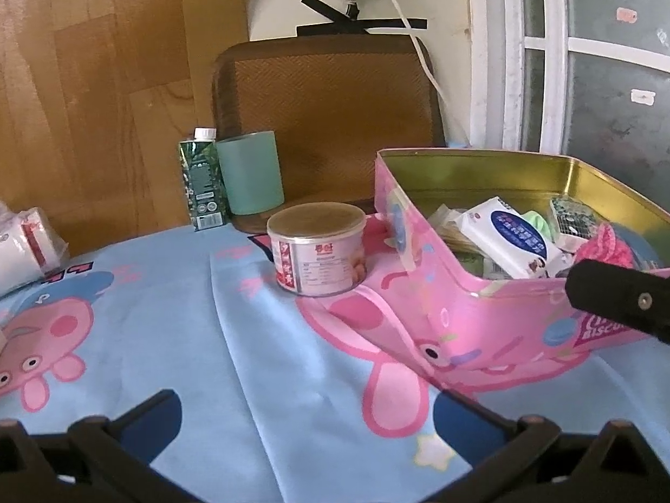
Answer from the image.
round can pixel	(317, 255)
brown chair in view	Yes.
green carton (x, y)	(203, 182)
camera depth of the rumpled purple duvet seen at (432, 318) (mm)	No rumpled purple duvet visible.
